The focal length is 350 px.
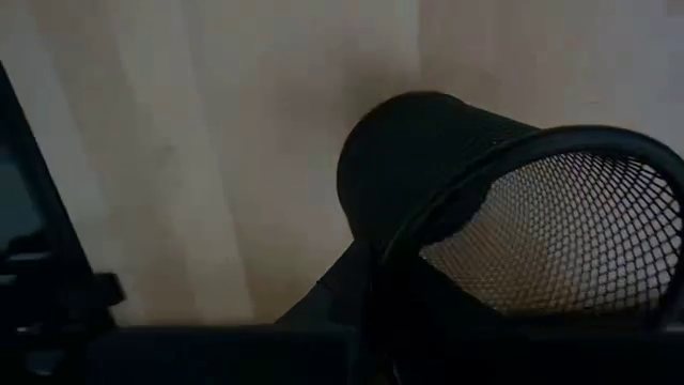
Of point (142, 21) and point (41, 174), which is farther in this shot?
point (41, 174)

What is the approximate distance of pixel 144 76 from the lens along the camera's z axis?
0.671 ft

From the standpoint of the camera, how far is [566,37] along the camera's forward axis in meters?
0.19

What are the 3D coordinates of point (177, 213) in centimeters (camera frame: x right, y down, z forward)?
(-11.5, 1.3, 23.9)

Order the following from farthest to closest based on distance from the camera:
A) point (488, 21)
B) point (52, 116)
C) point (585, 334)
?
point (52, 116) → point (488, 21) → point (585, 334)

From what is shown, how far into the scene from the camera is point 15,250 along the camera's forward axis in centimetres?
24.9

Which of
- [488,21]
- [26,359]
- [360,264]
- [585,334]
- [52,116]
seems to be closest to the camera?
[585,334]

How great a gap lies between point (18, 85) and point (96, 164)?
0.198 feet

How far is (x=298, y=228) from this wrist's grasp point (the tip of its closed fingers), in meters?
0.14

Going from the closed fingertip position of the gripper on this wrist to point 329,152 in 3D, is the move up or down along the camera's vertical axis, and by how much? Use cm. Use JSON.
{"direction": "up", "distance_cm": 4.5}

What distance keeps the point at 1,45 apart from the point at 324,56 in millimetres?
188

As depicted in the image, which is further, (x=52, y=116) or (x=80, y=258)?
(x=80, y=258)

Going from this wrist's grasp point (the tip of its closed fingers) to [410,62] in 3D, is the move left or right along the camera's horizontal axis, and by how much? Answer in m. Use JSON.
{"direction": "right", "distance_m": 0.026}

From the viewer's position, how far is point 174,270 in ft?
0.84

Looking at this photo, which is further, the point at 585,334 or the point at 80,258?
the point at 80,258

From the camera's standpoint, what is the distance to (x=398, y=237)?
8.8cm

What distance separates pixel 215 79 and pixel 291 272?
0.14 m

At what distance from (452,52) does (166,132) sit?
178 millimetres

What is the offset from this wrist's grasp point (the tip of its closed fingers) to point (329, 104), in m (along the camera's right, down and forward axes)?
(-0.020, -0.072, 0.097)

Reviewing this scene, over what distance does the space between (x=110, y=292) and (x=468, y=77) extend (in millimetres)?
294

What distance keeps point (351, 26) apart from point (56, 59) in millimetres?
174

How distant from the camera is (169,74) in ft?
0.67

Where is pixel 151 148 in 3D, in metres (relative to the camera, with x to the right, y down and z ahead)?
(-0.124, -0.029, 0.221)

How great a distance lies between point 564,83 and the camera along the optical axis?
19.6 cm

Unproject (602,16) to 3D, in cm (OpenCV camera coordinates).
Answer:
(13.6, -9.4, 18.2)

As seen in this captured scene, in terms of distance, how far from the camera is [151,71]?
20.3 centimetres

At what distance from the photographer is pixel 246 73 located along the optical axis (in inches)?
7.94
